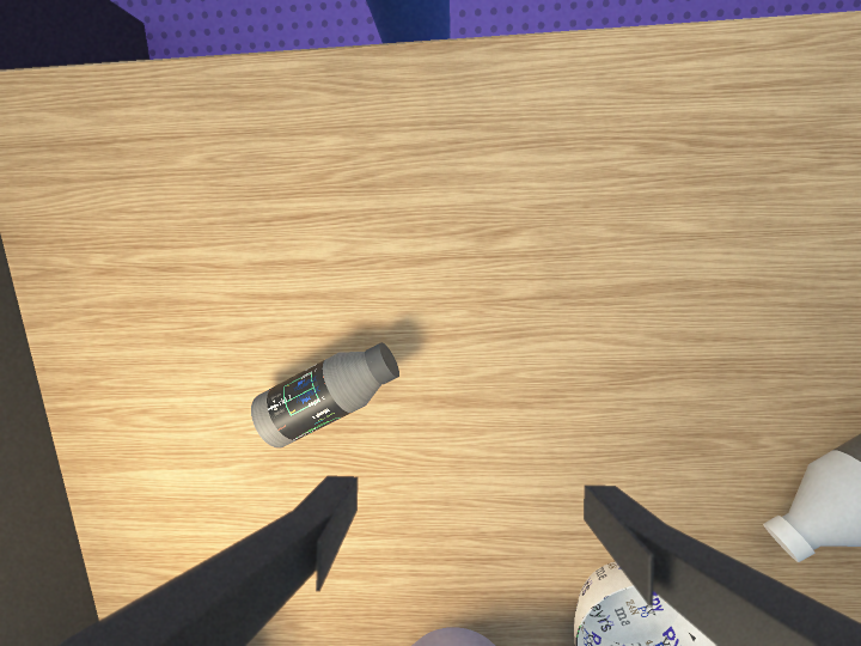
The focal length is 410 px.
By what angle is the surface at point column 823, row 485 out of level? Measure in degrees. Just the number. 87
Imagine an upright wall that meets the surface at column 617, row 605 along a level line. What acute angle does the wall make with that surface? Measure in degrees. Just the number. 90
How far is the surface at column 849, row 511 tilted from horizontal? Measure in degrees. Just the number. 49
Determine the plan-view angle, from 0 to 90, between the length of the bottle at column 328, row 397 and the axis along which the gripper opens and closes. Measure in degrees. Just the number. 30
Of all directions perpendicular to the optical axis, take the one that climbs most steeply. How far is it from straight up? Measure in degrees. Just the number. 77
